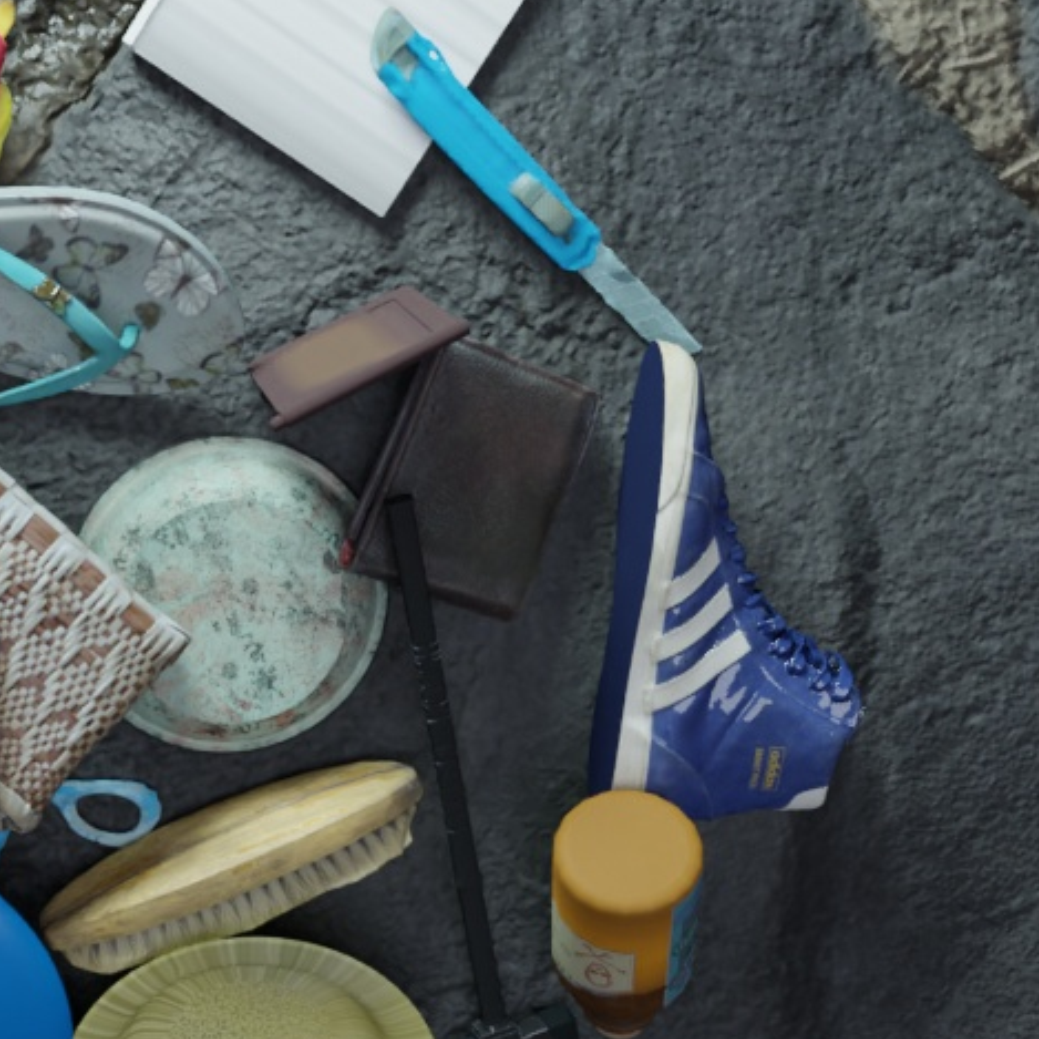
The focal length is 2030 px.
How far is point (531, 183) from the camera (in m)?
0.932
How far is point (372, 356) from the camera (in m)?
0.891
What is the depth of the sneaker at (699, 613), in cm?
95.4
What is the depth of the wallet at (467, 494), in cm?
94.9
